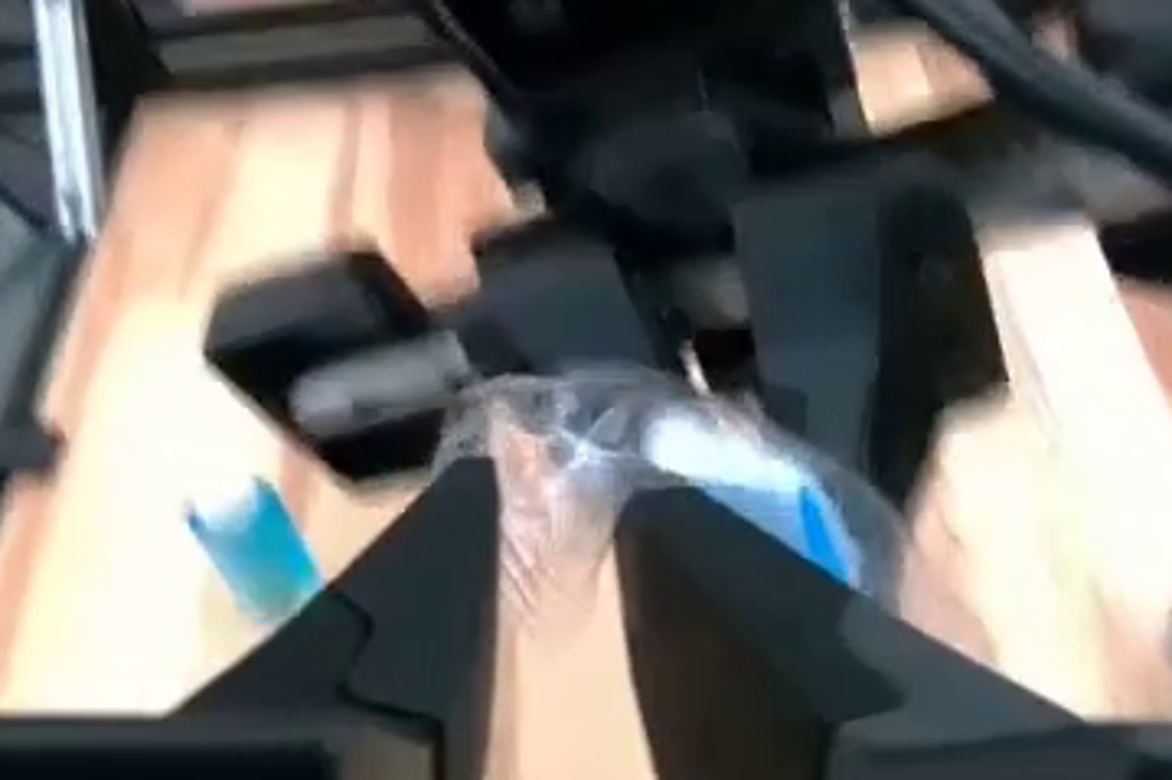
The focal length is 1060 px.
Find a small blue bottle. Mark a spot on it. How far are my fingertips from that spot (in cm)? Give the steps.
Where the fingertips would meet: at (560, 502), depth: about 10.9 cm
Small blue bottle: at (243, 527), depth: about 37.7 cm
Ahead = object depth - fingertip depth = 37.7 - 10.9 = 26.8 cm
Right of the fingertips: about -8.7 cm
Down from the fingertips: about 5.5 cm
Total distance = sqrt(ahead^2 + right^2 + down^2) = sqrt(26.8^2 + (-8.7)^2 + 5.5^2) = 28.7 cm
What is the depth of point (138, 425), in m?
0.497
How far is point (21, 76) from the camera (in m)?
0.673
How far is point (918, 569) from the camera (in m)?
0.397
